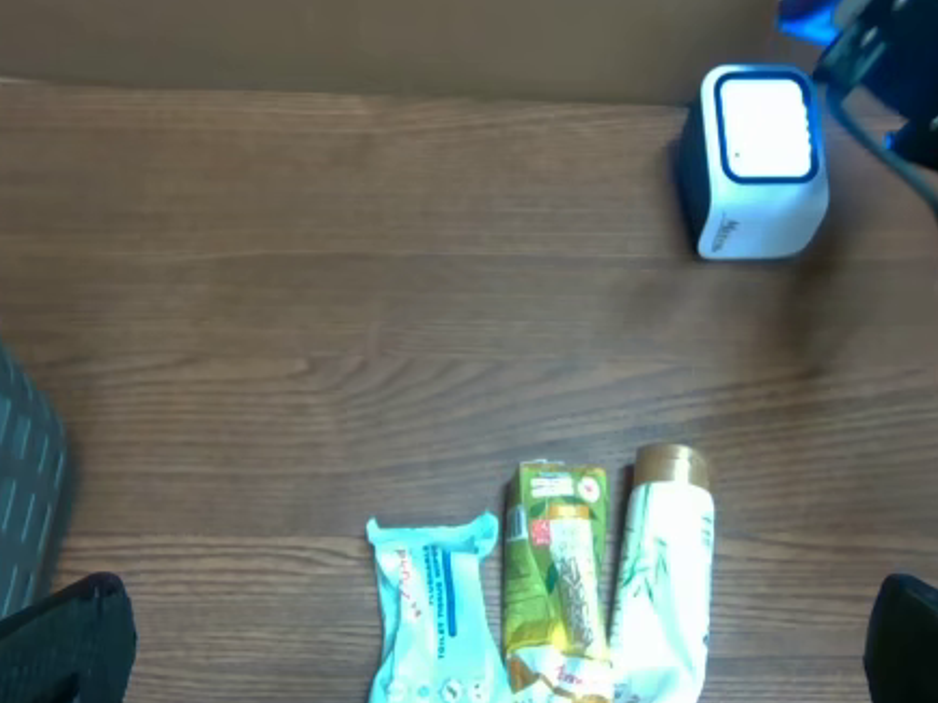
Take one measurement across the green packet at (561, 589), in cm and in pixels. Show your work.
Real span ≈ 5.2 cm
Edges: (506, 591), (599, 589)
Apparent span = √((599 - 506)² + (591 - 589)²) = 93 px
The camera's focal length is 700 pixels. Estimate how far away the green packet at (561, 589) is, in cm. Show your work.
Distance from the camera = focal length × real span / apparent span = 700 × 5.2 / 93 = 39.1 cm
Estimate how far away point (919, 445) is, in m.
0.480
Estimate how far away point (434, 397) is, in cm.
47.1
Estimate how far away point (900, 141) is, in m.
0.362
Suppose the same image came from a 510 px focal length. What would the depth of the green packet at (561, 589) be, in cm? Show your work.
Distance from the camera = focal length × real span / apparent span = 510 × 5.2 / 93 = 28.5 cm
